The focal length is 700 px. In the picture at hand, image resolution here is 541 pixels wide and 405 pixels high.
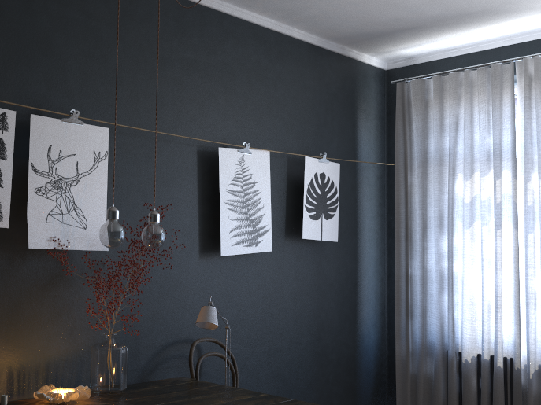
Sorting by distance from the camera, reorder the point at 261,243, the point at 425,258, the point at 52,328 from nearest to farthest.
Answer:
1. the point at 52,328
2. the point at 261,243
3. the point at 425,258

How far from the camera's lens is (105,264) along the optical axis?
368 centimetres

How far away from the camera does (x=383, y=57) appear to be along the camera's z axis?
5637 millimetres

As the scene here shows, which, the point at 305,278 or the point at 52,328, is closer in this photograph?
the point at 52,328

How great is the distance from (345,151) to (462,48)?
1.16 metres

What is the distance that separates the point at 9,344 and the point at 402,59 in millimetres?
3835

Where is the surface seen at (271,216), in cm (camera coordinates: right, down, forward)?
(0, 10, 469)

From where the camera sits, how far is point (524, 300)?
4787 mm

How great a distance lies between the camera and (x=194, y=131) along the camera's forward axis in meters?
4.20

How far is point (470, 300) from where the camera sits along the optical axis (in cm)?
504

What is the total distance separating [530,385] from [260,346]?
1778 millimetres

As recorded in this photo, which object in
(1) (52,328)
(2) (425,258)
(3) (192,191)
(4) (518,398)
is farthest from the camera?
(2) (425,258)

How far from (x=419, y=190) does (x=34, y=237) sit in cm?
308

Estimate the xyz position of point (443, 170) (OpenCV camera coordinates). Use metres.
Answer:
(1.28, -0.24, 5.27)

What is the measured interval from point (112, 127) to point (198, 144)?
0.64 meters

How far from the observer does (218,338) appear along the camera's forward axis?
4.28m

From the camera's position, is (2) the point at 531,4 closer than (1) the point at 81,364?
No

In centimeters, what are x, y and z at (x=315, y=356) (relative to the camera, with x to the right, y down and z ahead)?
(32, 109, 498)

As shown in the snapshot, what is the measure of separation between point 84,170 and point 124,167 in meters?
0.34

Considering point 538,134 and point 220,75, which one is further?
point 538,134

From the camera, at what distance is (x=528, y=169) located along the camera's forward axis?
479cm

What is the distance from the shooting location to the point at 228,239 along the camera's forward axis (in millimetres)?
4248

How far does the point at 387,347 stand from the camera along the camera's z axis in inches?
223
